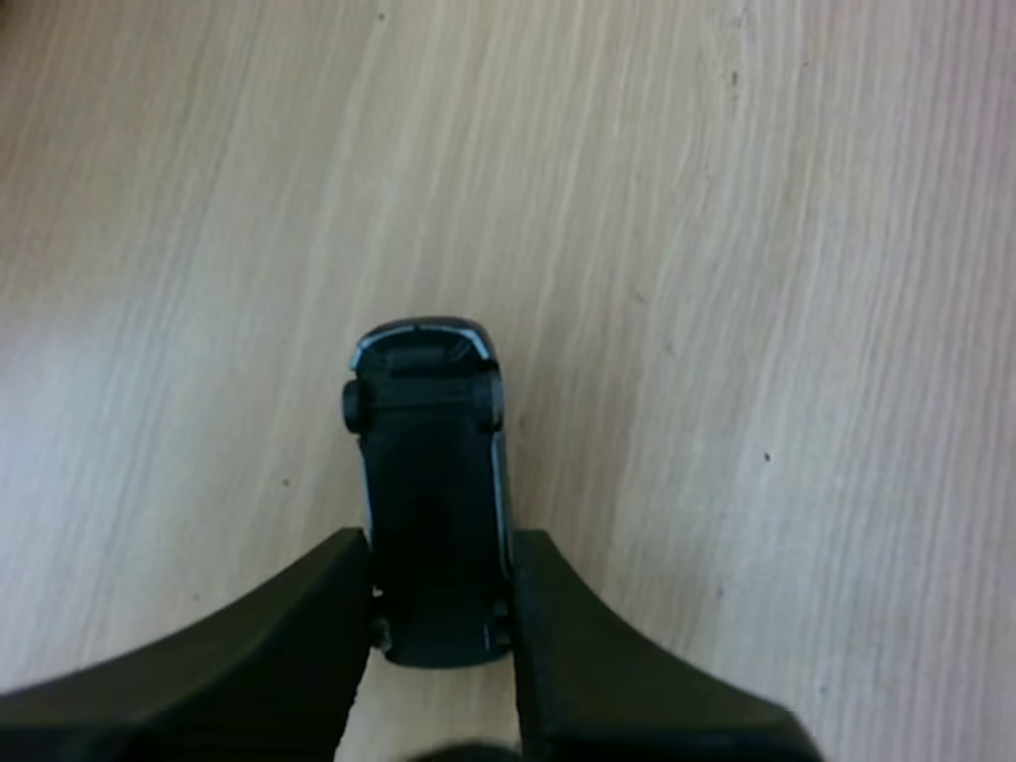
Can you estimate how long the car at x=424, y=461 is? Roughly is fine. close to 0.06 m
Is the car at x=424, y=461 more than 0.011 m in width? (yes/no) yes
